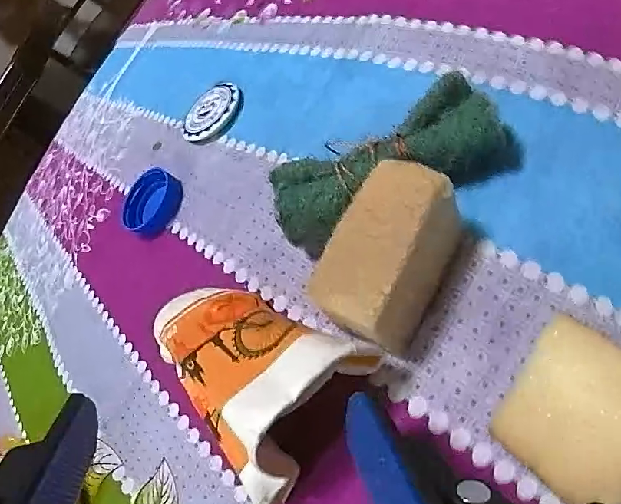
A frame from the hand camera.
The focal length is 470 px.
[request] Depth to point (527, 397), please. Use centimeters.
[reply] roughly 9.7 centimeters
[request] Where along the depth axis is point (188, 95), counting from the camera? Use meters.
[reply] roughly 0.297 meters
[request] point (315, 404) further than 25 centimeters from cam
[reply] no
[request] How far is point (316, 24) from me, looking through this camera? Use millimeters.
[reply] roughly 248 millimeters
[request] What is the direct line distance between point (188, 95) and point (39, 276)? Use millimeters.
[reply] roughly 182 millimeters
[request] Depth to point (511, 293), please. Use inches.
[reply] roughly 5.5 inches
